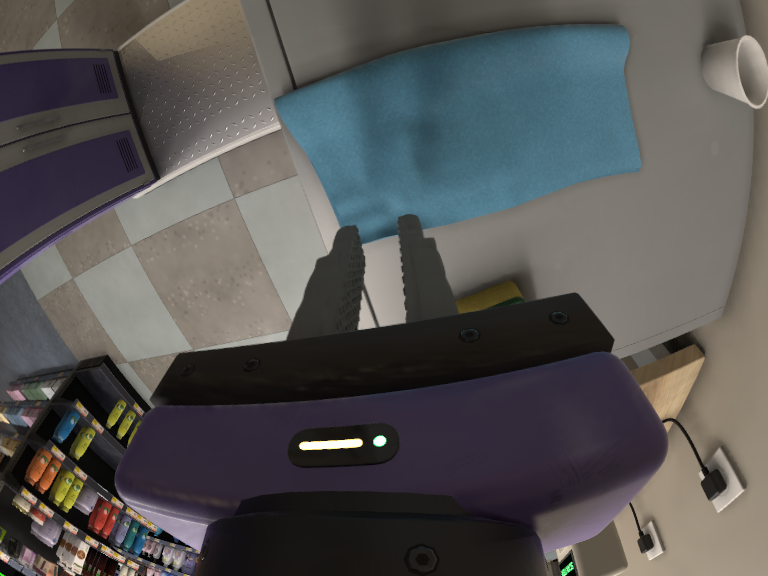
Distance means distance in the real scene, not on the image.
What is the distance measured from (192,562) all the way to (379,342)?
4175 mm

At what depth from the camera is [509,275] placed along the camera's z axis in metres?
0.253

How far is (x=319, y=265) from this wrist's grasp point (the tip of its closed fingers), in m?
0.053

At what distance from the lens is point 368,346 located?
7.2cm

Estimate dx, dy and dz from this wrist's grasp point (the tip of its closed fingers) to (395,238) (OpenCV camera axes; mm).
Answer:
(10, -9, 55)

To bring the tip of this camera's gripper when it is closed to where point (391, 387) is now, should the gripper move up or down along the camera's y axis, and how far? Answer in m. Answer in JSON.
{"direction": "down", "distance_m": 0.045}

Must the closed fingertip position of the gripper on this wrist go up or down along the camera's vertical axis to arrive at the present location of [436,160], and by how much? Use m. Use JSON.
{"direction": "up", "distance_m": 0.057}

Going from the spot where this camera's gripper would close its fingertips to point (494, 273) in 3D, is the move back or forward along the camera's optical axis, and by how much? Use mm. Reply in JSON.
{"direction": "forward", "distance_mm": 69}

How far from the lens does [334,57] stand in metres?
0.174

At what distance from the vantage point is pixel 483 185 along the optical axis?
0.215 metres

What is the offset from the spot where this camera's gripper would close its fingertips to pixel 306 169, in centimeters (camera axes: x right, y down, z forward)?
(-5.1, -5.4, 3.1)

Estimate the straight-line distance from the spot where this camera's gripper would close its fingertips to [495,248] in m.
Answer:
0.103

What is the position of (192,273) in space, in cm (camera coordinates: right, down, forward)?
(-80.8, -6.1, 125.6)

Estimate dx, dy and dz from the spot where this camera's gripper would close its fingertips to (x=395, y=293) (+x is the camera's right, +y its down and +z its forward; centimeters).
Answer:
(1.1, 3.1, 7.9)

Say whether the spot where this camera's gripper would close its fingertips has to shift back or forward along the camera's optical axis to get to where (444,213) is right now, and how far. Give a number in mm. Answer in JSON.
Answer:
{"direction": "forward", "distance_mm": 41}

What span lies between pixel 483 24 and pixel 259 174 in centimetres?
104.6

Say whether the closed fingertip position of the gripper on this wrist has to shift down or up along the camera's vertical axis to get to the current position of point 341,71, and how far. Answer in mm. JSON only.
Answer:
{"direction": "up", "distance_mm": 109}

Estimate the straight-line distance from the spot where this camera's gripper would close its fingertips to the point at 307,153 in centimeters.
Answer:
8.0

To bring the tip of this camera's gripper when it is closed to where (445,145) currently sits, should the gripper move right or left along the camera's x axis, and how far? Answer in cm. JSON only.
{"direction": "right", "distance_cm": 4.2}

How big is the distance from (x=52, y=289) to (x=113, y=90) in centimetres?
150.1
